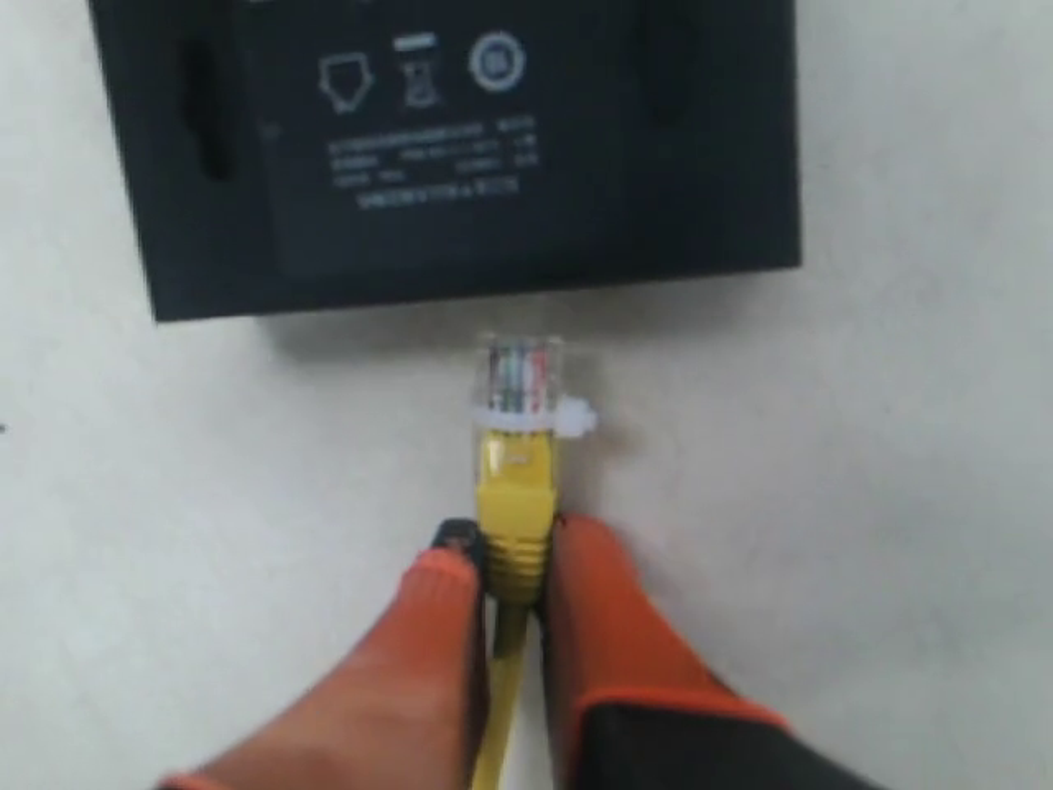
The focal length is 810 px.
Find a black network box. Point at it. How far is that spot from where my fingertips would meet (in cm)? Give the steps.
Where the fingertips would meet: pixel (520, 576), depth ≈ 12.0 cm
Black network box: pixel (445, 142), depth ≈ 9.6 cm
Forward = object depth - fingertip depth = 9.6 - 12.0 = -2.4 cm
Right of the fingertips ≈ -0.9 cm
Down from the fingertips ≈ -5.8 cm
Total distance = √(forward² + right² + down²) = √((-2.4)² + (-0.9)² + (-5.8)²) = 6.3 cm
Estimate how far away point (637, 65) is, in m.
0.090
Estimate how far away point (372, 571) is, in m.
0.138
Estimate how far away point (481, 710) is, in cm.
10.9
